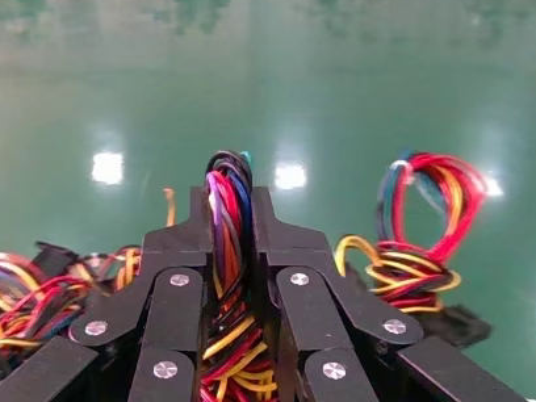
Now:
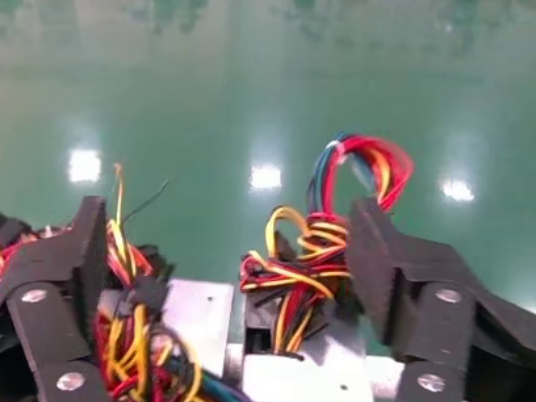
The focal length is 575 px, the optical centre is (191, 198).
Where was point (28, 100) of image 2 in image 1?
[52, 104]
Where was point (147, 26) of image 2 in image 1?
[169, 27]
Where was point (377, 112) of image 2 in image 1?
[405, 109]
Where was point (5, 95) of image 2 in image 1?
[30, 100]
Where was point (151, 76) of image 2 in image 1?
[174, 78]
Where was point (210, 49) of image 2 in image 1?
[233, 48]
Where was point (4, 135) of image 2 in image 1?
[29, 141]
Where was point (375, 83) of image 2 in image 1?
[402, 79]
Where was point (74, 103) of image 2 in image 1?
[98, 106]
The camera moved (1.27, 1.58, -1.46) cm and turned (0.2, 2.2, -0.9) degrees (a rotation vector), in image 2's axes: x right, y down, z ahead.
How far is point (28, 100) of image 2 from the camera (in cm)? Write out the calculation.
Match in image 1: (52, 104)
Lens distortion: small
With the camera's turn undone = (52, 104) rotated by (-0.2, -2.2, 0.9) degrees = (30, 103)
Parallax in y = 103 - 100 = 3 px, too small to triangulate
Estimated depth ≈ 262.4 cm
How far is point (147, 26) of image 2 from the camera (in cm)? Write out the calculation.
Match in image 1: (169, 27)
Lens distortion: small
With the camera's turn undone = (169, 27) rotated by (-0.2, -2.2, 0.9) degrees = (150, 28)
Parallax in x = 150 - 147 = 3 px, too small to triangulate
Estimated depth ≈ 331.3 cm
